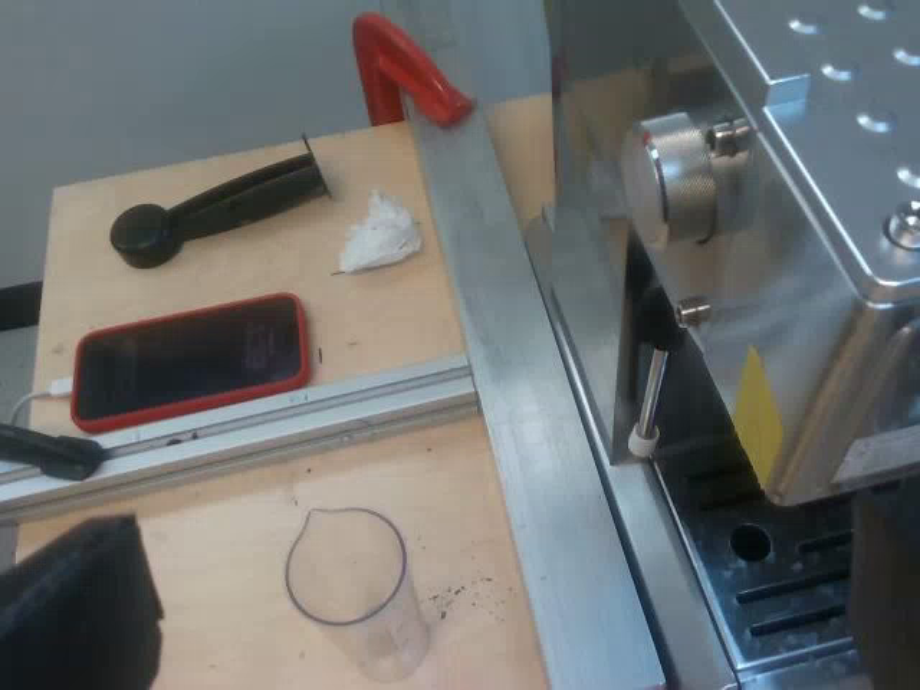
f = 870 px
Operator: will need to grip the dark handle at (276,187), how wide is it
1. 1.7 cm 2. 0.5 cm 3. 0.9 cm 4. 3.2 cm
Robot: 4
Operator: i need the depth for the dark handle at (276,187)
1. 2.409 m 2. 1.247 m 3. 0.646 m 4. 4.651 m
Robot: 3
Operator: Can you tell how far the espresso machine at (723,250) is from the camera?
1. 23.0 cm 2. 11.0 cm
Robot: 1
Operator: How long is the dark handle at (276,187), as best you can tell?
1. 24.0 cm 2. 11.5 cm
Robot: 2
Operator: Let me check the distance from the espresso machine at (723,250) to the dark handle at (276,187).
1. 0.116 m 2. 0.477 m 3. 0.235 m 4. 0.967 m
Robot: 2
